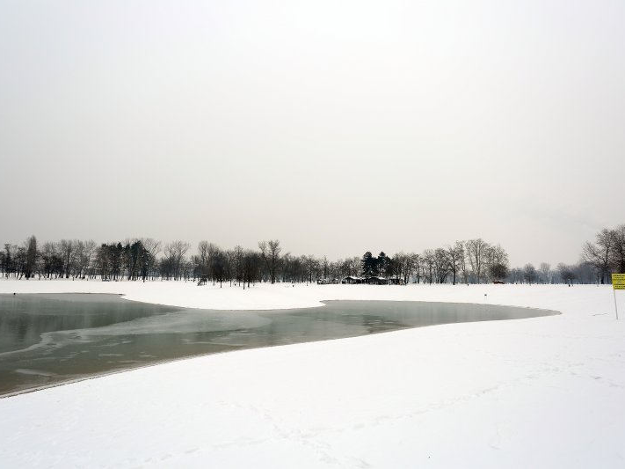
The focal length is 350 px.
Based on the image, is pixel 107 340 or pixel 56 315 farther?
pixel 56 315

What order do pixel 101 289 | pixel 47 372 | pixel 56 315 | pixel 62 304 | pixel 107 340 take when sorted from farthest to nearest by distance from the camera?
pixel 101 289 > pixel 62 304 > pixel 56 315 > pixel 107 340 > pixel 47 372

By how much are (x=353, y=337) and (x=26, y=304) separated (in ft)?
126

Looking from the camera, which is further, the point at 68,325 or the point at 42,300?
the point at 42,300

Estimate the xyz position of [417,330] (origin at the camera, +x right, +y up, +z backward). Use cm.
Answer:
(555, -507, -1847)

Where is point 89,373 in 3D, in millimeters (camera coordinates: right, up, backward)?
(-7253, -4518, -11399)

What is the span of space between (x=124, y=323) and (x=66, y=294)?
43.7 metres

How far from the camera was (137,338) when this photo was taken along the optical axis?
18.8 metres

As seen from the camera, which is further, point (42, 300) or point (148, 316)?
point (42, 300)

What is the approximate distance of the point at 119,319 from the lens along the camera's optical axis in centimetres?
2700

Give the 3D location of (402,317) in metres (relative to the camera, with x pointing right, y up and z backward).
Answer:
(8.28, -7.61, -32.15)

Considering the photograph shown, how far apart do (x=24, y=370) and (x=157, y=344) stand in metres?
5.64

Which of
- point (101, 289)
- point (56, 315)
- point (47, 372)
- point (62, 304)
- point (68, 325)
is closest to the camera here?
point (47, 372)

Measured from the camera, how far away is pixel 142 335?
1973cm

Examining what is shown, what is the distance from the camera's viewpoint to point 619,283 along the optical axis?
21291 millimetres

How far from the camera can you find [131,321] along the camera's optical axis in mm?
26044

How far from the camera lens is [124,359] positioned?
13563 millimetres

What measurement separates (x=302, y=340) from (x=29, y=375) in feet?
36.0

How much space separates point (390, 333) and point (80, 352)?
14.1 metres

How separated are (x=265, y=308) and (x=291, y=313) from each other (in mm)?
6204

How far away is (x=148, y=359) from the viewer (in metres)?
13.6

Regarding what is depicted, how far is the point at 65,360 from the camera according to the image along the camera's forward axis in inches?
527

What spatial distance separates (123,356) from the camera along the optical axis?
14.0m
